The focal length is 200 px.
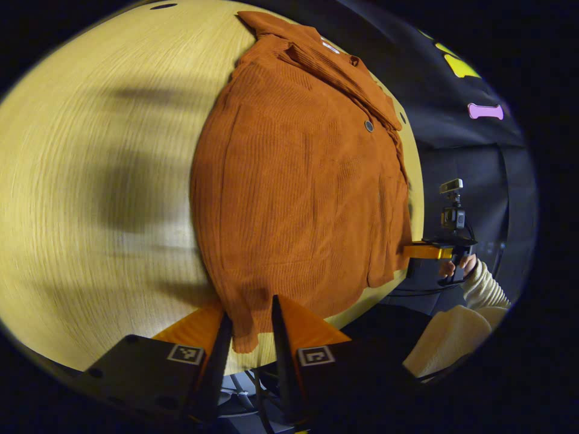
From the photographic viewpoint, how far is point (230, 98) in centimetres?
12.2

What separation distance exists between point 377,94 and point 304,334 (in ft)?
1.416

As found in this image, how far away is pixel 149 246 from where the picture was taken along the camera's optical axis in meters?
0.103

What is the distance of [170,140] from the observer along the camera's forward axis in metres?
0.106

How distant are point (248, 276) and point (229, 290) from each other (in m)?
0.023

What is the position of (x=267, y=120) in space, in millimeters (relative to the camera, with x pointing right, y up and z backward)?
(-15, 91, -142)

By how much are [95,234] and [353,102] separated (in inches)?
13.93

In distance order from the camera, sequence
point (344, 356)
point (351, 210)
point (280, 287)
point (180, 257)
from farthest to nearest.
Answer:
point (351, 210) > point (280, 287) > point (180, 257) > point (344, 356)

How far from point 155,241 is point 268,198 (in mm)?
91

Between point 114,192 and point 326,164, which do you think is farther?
point 326,164

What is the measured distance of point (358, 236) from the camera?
26.8 cm

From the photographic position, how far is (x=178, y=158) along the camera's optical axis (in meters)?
0.112

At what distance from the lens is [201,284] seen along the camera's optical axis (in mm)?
128

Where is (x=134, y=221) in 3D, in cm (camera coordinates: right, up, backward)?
(-10.0, -0.3, -9.5)

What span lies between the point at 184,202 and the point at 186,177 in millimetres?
20

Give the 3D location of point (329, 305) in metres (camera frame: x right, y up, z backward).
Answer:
(0.057, -0.132, -0.230)

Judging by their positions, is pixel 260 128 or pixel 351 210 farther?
pixel 351 210

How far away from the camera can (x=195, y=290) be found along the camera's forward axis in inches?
4.92

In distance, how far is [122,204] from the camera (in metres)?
0.089

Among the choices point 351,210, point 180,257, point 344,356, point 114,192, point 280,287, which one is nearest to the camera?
point 344,356

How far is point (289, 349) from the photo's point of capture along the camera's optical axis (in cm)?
7.1

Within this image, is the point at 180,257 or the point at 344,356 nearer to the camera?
the point at 344,356
